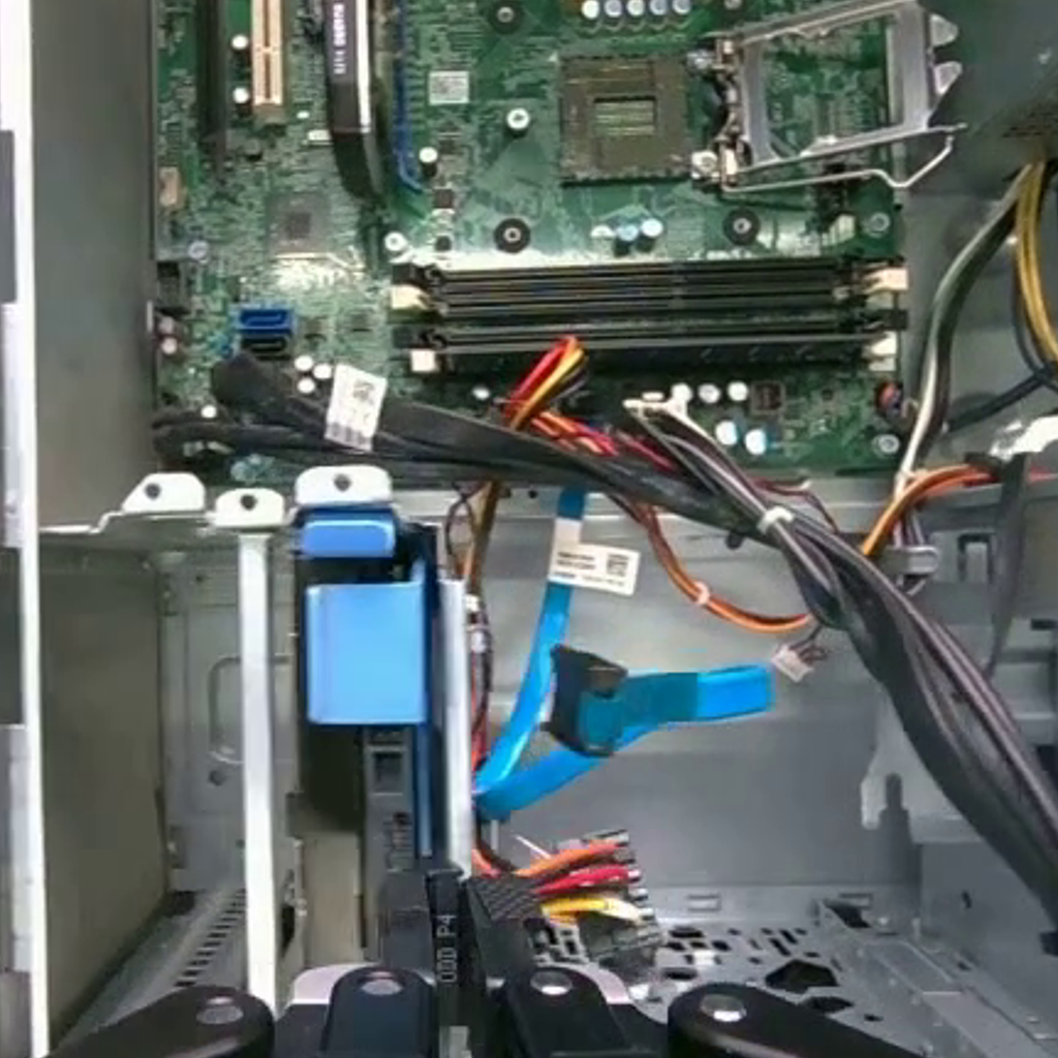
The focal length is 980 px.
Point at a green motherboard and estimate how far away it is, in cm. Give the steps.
Pixel: (521, 202)
Opposite edges: (158, 208), (894, 208)
Size in pixels = 894 - 158 = 736 px
True size: about 24.2 cm
Distance = focal length * true size / size in pixels = 980 * 24.2 / 736 = 32.2 cm
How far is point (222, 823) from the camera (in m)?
0.336
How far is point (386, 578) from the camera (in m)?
0.189
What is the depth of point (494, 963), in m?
0.128
